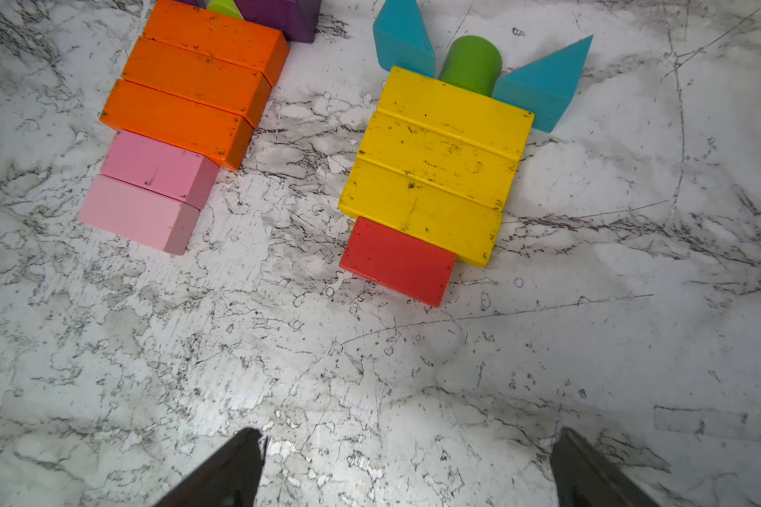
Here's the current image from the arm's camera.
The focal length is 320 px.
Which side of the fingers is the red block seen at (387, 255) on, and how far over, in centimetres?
left by 1.4 centimetres
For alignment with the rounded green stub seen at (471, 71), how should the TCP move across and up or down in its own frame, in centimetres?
right by 3.5 centimetres / up by 10.5 centimetres
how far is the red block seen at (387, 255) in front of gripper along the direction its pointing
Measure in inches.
about 3.9 inches
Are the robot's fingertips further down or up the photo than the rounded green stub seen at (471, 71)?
down
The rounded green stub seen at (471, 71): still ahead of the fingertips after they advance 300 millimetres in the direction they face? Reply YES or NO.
NO
